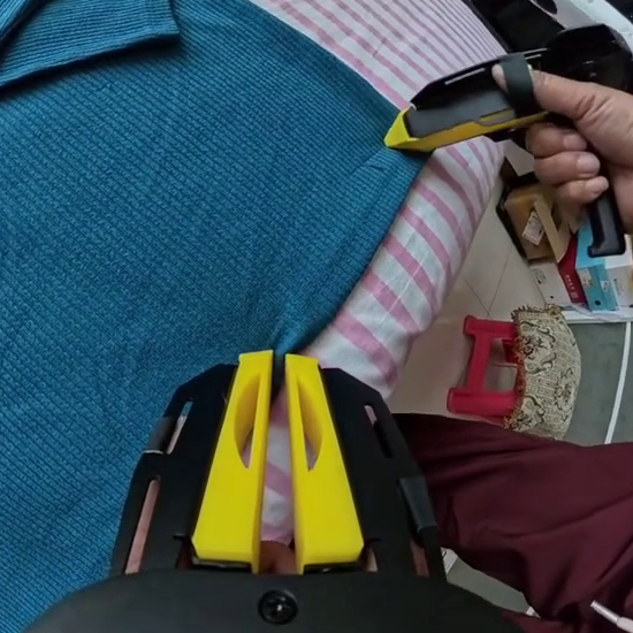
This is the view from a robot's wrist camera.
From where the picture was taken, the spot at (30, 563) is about 11.8 centimetres away.
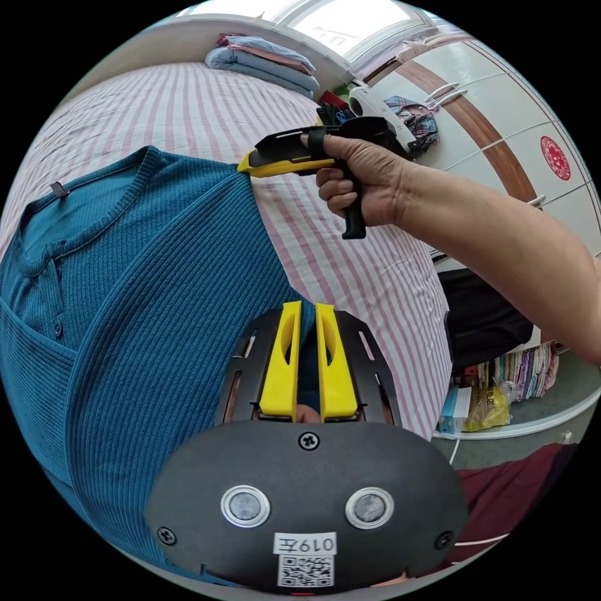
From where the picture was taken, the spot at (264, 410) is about 6.2 centimetres away.
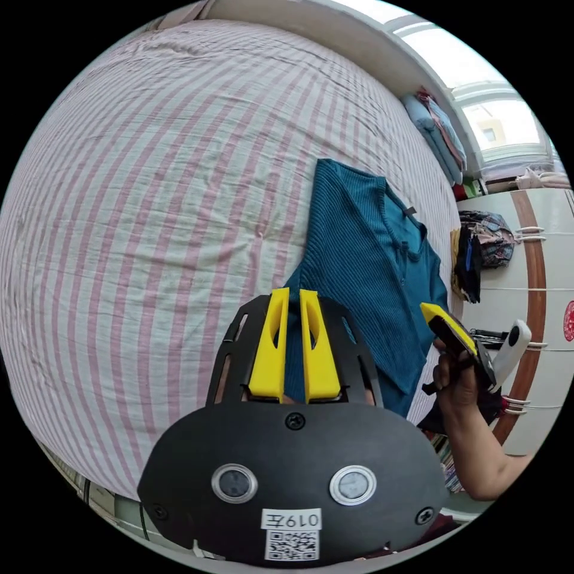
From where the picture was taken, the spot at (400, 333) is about 34.1 centimetres away.
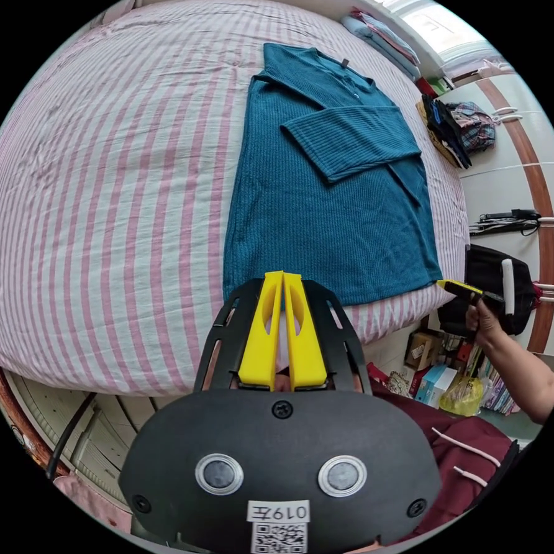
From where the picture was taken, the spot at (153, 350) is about 19.0 centimetres away.
